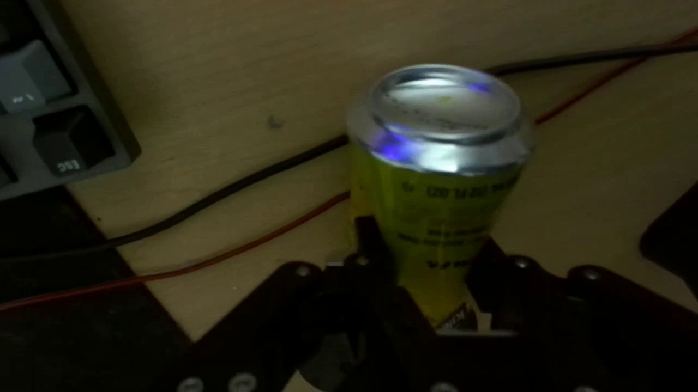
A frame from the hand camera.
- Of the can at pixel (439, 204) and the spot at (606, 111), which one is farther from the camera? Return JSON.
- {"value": "spot at (606, 111)"}
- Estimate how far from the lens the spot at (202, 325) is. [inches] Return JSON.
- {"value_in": 10.0}
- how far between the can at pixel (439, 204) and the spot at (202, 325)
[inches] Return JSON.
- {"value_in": 7.6}
